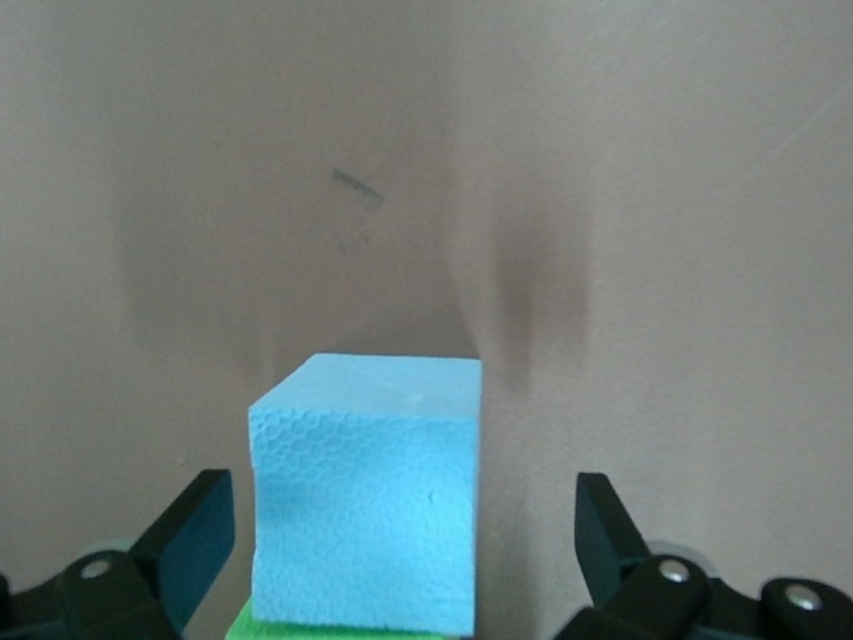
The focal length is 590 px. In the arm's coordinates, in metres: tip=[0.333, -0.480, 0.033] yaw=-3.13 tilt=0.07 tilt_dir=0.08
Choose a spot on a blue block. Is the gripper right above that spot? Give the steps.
Blue block: at (364, 440)
Going straight down, the gripper lands at: (404, 505)
Gap right in the picture ≈ -0.007 m
Gap up in the picture ≈ 0.025 m
Picture right, in the arm's axes = (cos(yaw), sin(yaw)) = (cos(-3.13), sin(-3.13)) = (-1.000, -0.012)
Picture up, in the arm's axes = (-sin(yaw), cos(yaw)) = (0.012, -1.000)
Move = gap right × picture right + gap up × picture up = -0.007 × (-1.000, -0.012) + 0.025 × (0.012, -1.000) = (0.007, -0.025) m
Target = tip + move = (0.333, -0.480) + (0.007, -0.025) = (0.340, -0.505) m
Distance to move = √(0.007² + (-0.025)²) = 0.026 m
Lined up (within 0.02 m)? 0.026 ≥ 0.02, so no
